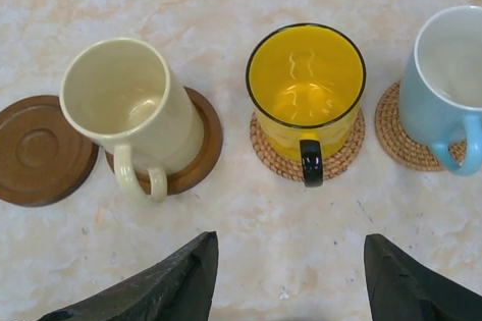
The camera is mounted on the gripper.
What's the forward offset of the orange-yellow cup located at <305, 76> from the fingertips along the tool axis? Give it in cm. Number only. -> 23.0
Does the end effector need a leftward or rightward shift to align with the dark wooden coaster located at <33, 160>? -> left
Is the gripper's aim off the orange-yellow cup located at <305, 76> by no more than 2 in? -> no
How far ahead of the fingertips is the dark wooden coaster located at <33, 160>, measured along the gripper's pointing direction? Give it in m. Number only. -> 0.179
